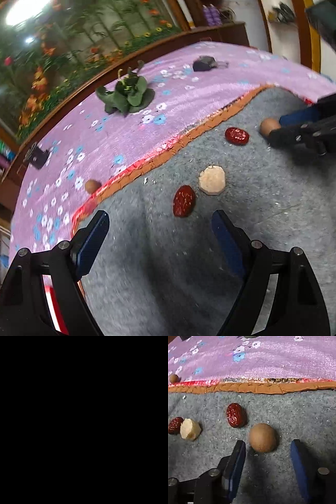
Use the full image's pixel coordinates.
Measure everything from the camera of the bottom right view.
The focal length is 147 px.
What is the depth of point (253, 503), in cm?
10.4
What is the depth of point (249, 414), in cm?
15.8
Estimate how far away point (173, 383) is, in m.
0.237
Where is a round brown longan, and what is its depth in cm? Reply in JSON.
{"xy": [263, 437], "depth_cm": 11.7}
